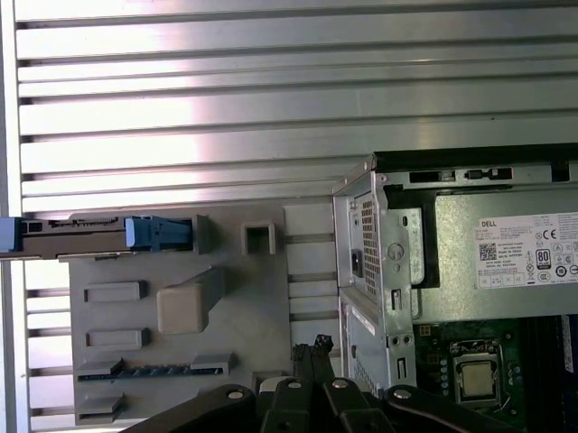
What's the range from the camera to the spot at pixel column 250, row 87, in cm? Looks like 37.2 centimeters.
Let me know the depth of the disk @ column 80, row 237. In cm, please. About 21.1 centimeters from the camera.
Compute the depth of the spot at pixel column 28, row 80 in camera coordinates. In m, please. Maybe 0.368 meters.
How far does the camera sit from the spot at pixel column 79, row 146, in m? Close to 0.366 meters.
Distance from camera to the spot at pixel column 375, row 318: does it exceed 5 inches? yep
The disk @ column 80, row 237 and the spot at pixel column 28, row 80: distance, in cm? My estimate is 26.7 centimeters.
